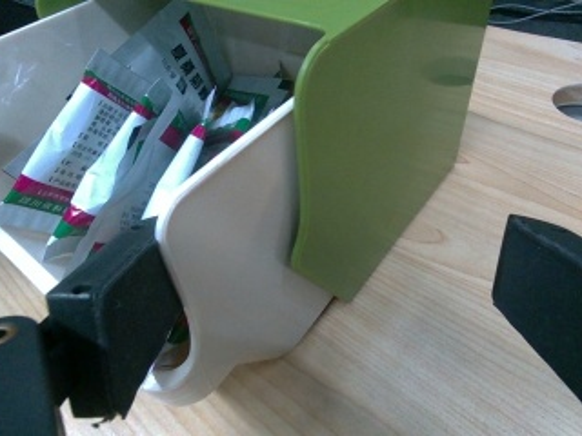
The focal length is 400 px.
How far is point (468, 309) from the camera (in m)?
0.18
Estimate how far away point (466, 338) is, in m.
0.17
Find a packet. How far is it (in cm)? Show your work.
Location: (111, 88)
Edge pixels: (17, 226), (123, 67)
Apparent size = √((123 − 17)² + (226 − 67)²) = 191 px
Physical size ≈ 7.2 cm
Distance = focal length × physical size ÷ apparent size = 400 × 7.2 ÷ 191 = 15.1 cm
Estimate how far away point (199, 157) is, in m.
0.14
